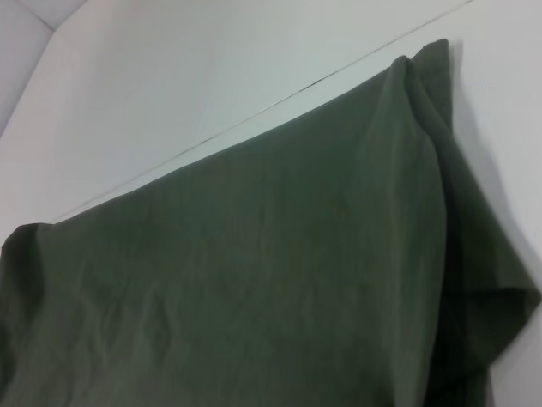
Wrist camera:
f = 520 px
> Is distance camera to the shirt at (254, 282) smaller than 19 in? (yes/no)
yes
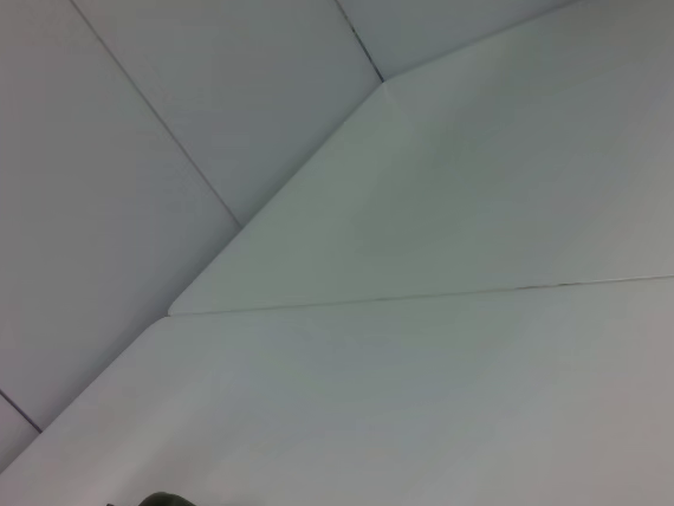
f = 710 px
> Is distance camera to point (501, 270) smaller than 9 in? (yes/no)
no
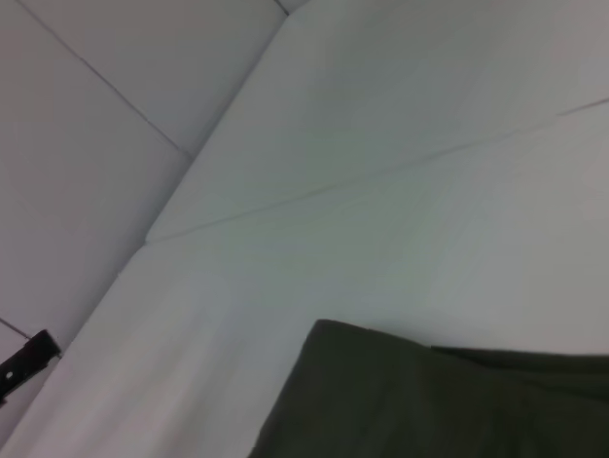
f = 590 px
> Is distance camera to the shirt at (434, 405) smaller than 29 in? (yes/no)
yes
